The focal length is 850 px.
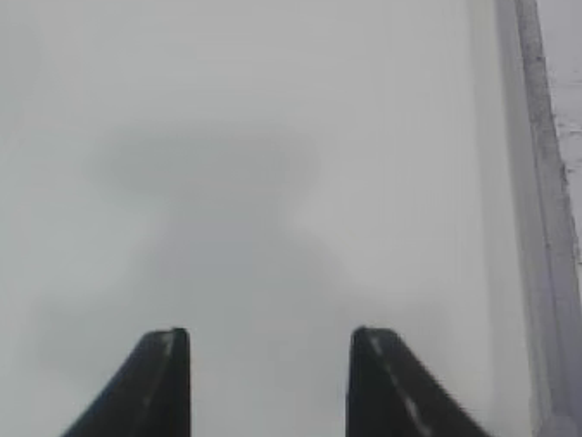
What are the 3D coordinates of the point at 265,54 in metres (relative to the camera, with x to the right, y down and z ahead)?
(-0.013, -0.085, 0.436)

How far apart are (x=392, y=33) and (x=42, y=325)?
9.03 inches

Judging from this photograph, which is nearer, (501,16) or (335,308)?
(335,308)

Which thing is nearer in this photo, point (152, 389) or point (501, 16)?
point (152, 389)

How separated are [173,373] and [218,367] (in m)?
0.234

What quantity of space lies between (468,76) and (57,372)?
23.8cm

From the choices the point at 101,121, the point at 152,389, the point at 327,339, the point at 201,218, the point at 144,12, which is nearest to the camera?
the point at 152,389

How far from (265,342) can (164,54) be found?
0.177m

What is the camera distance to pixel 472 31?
0.440 meters

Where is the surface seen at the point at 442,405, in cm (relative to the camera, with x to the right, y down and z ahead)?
(1.7, 2.1, 9.7)

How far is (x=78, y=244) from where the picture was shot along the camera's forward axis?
0.370 metres

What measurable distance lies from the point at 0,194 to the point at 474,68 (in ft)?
0.778

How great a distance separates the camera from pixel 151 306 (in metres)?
0.350

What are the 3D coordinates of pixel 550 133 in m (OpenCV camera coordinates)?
(0.116, -0.038, 0.388)

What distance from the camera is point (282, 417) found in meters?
0.321

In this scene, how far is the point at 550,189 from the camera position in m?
0.370

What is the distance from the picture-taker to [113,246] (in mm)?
369

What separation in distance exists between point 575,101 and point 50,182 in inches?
9.72

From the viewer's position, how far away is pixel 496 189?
0.380 meters

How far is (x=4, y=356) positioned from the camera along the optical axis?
33.9 centimetres

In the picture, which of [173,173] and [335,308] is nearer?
[335,308]

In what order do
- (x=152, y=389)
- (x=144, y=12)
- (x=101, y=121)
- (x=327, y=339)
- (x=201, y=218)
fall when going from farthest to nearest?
(x=144, y=12) > (x=101, y=121) > (x=201, y=218) > (x=327, y=339) > (x=152, y=389)

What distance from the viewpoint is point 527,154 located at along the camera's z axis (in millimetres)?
383
